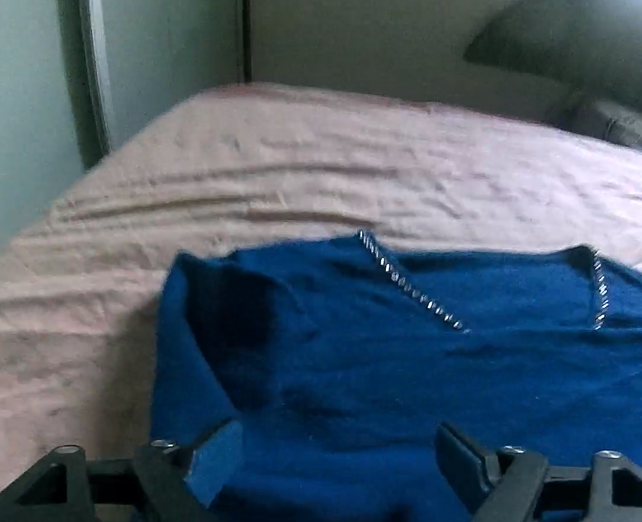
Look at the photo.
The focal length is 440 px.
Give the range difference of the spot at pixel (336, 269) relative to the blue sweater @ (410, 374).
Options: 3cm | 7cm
7cm
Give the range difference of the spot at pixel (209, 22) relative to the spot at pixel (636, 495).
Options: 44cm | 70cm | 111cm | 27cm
111cm
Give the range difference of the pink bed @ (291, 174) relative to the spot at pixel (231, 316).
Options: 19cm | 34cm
19cm
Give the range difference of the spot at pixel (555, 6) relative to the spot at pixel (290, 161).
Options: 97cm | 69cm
69cm
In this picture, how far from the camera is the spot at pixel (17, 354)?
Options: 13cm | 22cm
22cm
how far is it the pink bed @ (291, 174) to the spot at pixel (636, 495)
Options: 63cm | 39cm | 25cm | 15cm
39cm
